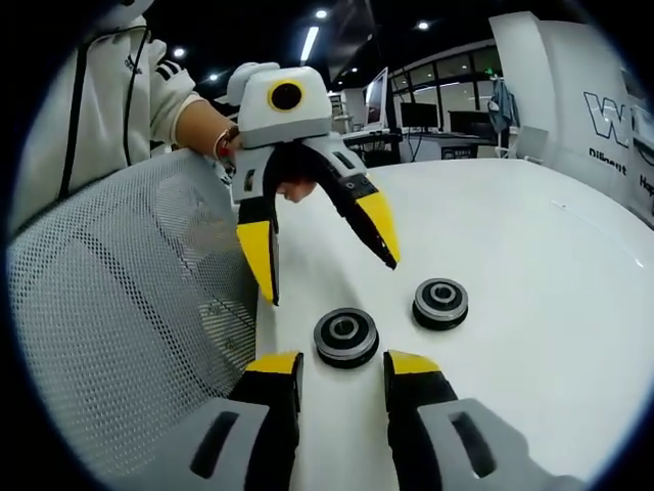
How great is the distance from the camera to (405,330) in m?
0.14

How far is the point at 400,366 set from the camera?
0.267 ft

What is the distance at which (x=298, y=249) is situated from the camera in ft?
0.89

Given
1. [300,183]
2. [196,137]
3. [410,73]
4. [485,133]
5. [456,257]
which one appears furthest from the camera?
[410,73]

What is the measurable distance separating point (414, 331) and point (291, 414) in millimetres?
108

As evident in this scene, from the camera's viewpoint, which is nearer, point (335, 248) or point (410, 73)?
point (335, 248)

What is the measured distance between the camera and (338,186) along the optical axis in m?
0.14

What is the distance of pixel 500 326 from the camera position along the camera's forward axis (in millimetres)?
122

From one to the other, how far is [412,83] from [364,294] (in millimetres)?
4985

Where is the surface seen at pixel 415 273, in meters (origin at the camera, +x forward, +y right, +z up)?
(0.196, 0.076, -0.021)

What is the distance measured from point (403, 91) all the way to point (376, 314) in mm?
4991

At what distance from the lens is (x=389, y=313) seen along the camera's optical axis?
0.16 meters

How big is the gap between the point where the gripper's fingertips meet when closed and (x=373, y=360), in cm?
2.4

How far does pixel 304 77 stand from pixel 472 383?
0.24 m

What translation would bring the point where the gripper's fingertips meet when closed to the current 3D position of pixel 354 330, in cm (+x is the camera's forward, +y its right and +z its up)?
(0.5, 0.8, 1.1)

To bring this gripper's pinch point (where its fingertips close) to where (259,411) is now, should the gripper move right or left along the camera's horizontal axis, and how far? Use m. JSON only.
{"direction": "left", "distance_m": 0.029}

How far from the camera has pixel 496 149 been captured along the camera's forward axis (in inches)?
66.06

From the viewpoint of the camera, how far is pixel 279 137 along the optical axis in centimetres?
15.2

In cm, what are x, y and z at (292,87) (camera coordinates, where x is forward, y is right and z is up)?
(12.1, -3.1, 11.9)

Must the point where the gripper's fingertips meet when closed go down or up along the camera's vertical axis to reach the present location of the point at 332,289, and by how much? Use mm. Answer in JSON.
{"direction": "up", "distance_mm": 26}

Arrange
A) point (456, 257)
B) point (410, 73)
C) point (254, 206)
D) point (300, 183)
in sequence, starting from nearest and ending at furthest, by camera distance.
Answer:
point (254, 206)
point (300, 183)
point (456, 257)
point (410, 73)

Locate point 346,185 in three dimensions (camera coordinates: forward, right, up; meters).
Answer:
(0.137, 0.008, 0.043)

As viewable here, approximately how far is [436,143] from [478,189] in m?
1.81

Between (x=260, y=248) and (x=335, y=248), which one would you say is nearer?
(x=260, y=248)

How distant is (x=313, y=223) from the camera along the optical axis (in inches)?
13.17

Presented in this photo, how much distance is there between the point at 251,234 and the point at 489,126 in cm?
274.1

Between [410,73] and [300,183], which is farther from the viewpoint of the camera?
[410,73]
